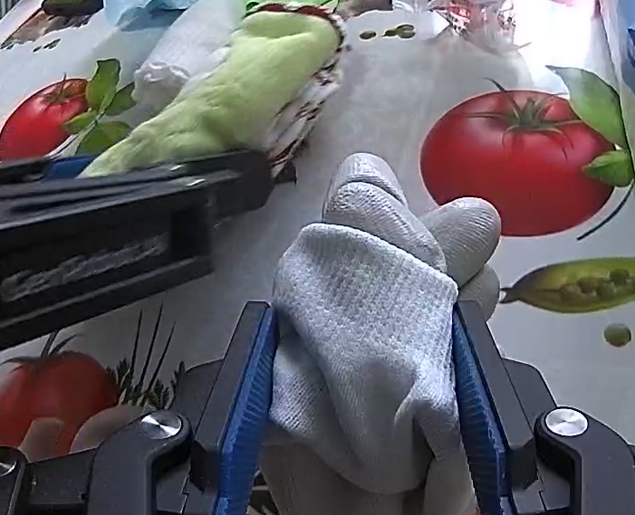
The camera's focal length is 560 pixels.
Operator: What's the depth of the spot at 446,151 in this frame, in inches? Just the number.
Robot: 7
Operator: 1.8 inches: is the spot at 80,310 farther than that from the camera? Answer yes or no.
Robot: yes
Operator: Distance of the spot at 454,40 relative to the spot at 80,310, in inches? Just the number.
Robot: 8
